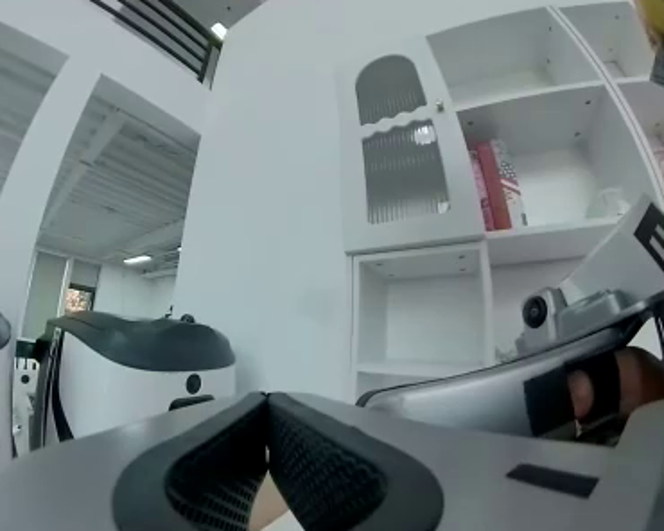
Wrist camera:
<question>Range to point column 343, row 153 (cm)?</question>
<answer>I'd say 68.3cm.</answer>
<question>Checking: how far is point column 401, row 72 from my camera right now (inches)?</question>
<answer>25.8in or so.</answer>
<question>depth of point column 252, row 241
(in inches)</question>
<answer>I'd estimate 44.1in.</answer>
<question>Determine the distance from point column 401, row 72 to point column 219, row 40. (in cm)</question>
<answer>That's roughly 241.8cm.</answer>
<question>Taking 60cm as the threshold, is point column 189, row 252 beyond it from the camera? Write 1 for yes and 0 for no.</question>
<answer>1</answer>
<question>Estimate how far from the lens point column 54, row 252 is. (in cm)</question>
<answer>The camera is 382.1cm from point column 54, row 252.</answer>
